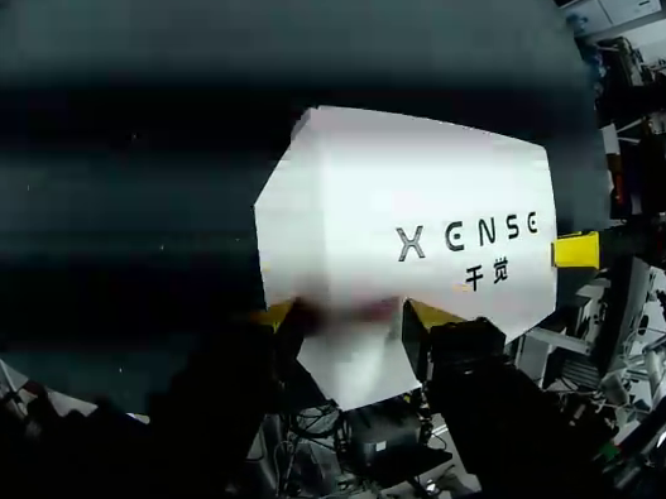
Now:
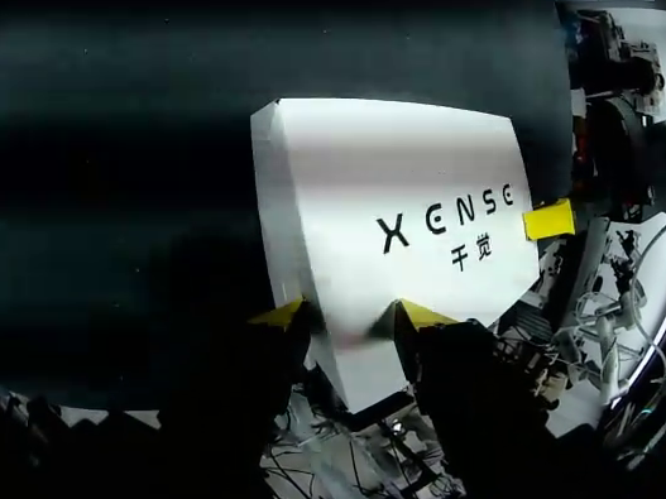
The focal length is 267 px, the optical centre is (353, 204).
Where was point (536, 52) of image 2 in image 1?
[560, 83]
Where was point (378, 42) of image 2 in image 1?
[410, 68]
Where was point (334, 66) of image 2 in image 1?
[370, 86]
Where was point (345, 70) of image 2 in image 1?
[381, 90]
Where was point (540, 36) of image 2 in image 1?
[562, 67]
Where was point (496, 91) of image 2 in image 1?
[526, 118]
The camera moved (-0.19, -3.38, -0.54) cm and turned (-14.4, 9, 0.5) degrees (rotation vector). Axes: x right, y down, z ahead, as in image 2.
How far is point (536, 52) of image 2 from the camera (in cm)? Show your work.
Match in image 1: (560, 83)
Lens distortion: too large to triangulate
Estimated depth ≈ 29.5 cm
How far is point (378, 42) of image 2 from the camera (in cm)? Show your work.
Match in image 1: (410, 68)
Lens distortion: too large to triangulate
Estimated depth ≈ 15.8 cm
